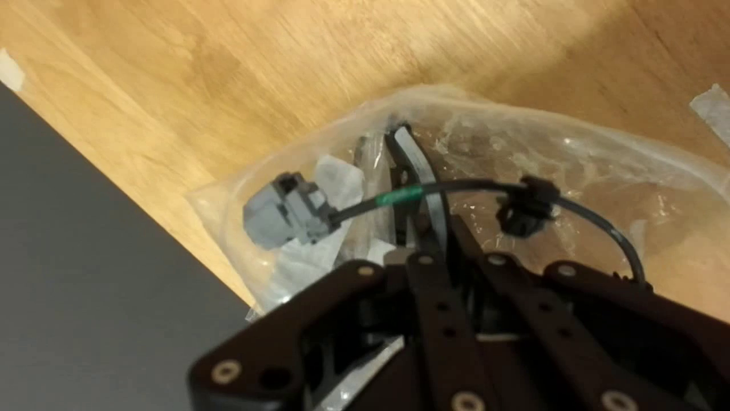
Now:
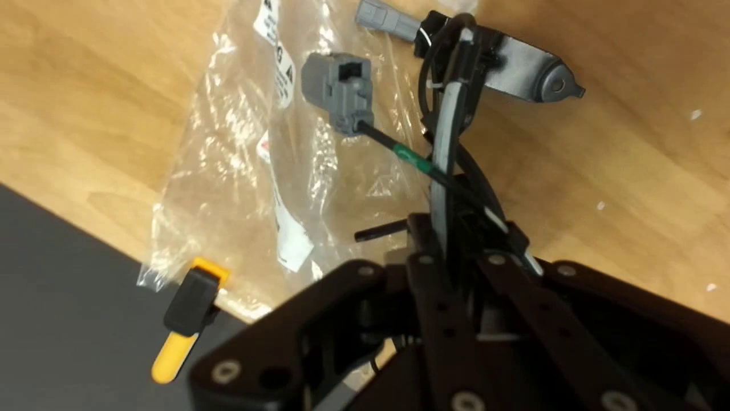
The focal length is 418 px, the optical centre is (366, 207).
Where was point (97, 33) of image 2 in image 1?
[263, 60]
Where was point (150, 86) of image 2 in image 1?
[307, 131]
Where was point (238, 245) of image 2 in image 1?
hidden
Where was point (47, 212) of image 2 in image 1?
[152, 223]
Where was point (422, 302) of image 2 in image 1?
on the gripper
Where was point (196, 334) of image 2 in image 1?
hidden
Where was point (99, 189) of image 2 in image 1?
[216, 217]
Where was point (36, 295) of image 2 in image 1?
[120, 294]
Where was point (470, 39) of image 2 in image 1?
moved
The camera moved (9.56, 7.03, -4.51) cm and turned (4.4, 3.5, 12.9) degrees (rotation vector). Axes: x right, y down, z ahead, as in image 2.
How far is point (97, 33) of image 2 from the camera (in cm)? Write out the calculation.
Same point in image 1: (263, 60)
Lens distortion: small
Without the rotation = (263, 60) rotated by (-4.4, -3.5, -12.9) degrees = (211, 122)
Parallax in x = 211 - 97 = 114 px
Pixels from centre = 211 - 366 = -155 px
Depth = (focal length * move right - pixels from centre * move ahead) / parallax = (418 * 9.56 - (-155) * (-4.51)) / 114 = (3996.08 - 699.05) / 114 = 3297.03 / 114 = 28.9 cm
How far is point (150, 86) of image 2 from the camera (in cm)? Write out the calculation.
Same point in image 1: (307, 131)
Lens distortion: small
Without the rotation = (307, 131) rotated by (-4.4, -3.5, -12.9) degrees = (270, 181)
Parallax in x = 270 - 150 = 120 px
Pixels from centre = 270 - 366 = -96 px
Depth = (focal length * move right - pixels from centre * move ahead) / parallax = (418 * 9.56 - (-96) * (-4.51)) / 120 = (3996.08 - 432.96) / 120 = 3563.12 / 120 = 29.7 cm
